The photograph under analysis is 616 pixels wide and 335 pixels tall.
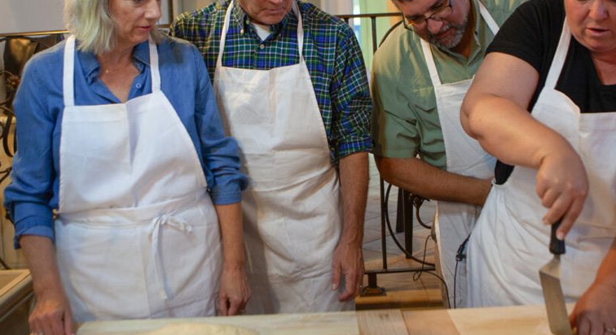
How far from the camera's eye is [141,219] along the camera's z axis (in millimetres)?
1454

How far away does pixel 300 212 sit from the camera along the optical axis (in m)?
1.78

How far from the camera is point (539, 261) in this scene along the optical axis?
1.34 m

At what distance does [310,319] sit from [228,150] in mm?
505

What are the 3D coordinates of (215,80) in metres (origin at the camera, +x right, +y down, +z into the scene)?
(-0.24, -0.23, 1.72)

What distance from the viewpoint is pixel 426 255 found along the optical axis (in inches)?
147

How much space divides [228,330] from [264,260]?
728 millimetres

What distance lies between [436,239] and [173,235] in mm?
883

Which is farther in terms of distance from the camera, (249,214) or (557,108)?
(249,214)

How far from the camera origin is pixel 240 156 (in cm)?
174

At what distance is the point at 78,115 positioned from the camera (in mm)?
1416

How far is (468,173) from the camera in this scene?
1832 millimetres

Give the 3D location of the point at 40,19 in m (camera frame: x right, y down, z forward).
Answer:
(-1.38, -0.77, 3.49)

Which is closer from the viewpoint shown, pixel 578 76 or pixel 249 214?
pixel 578 76

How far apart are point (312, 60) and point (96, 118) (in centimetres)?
57

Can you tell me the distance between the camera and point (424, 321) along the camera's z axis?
116cm

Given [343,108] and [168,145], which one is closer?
[168,145]

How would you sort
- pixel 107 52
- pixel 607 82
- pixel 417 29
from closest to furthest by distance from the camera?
pixel 607 82
pixel 107 52
pixel 417 29

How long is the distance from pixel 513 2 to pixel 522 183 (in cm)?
70

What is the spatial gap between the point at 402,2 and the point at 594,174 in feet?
2.29

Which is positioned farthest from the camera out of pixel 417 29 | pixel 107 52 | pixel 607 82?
pixel 417 29

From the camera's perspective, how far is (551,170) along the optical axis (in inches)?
36.8

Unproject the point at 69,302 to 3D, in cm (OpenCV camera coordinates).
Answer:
(-50, 28, 142)
